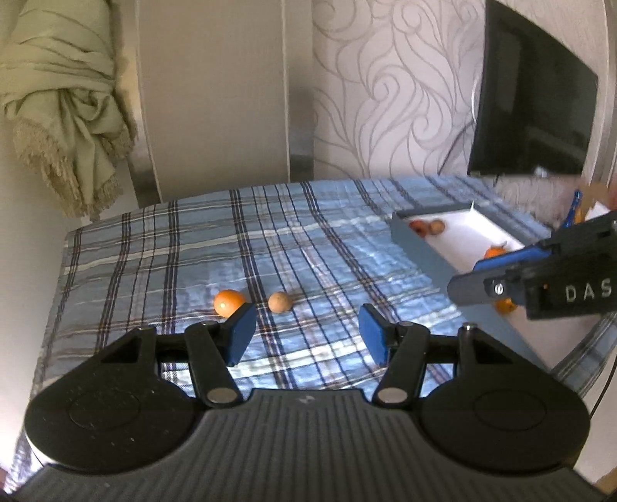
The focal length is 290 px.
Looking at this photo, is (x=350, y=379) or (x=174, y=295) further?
(x=174, y=295)

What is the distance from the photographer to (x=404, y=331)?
9.5cm

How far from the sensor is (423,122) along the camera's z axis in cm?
68.7

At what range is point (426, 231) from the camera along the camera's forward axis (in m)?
0.399

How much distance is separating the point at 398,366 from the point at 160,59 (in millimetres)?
597

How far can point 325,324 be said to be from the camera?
0.288m

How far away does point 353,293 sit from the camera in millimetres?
326

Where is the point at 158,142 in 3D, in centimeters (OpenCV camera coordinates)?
(-30.2, -20.3, 50.3)

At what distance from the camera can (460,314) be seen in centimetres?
28.7

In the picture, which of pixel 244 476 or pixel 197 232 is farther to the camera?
pixel 197 232

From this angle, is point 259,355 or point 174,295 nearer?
point 259,355

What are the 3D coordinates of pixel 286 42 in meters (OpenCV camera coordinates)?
(-0.041, -0.383, 0.456)

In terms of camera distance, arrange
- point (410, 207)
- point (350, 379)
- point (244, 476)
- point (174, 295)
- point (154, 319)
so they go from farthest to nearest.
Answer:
point (410, 207)
point (174, 295)
point (154, 319)
point (350, 379)
point (244, 476)

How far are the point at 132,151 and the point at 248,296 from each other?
1.346ft

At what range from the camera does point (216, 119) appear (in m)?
0.515

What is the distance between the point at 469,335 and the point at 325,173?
649 millimetres

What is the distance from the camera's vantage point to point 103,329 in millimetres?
265

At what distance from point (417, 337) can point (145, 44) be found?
24.06 inches

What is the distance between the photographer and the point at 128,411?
0.154 feet

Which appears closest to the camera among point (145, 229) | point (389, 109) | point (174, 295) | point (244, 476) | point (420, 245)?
point (244, 476)

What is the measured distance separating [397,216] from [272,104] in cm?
33.9

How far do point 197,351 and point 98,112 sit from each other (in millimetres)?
499

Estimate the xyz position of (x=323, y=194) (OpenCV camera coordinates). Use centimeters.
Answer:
(2.8, -8.6, 51.2)
